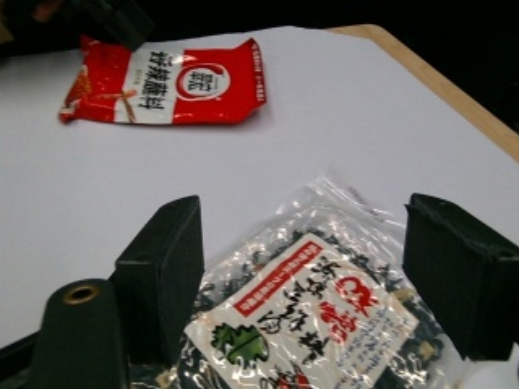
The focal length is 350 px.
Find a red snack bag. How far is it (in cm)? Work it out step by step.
Location: (143, 86)
Endpoints: (75, 80), (263, 82)
Span in the image = sqrt((263 - 75)**2 + (82 - 80)**2) = 188 px
Real span ~ 20.2 cm
Depth = focal length * real span / span in the image = 350 * 20.2 / 188 = 37.6 cm
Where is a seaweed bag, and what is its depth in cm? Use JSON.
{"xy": [313, 320], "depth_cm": 22.7}
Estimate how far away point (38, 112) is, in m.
0.36
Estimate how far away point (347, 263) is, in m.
0.26
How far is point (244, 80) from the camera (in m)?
0.42
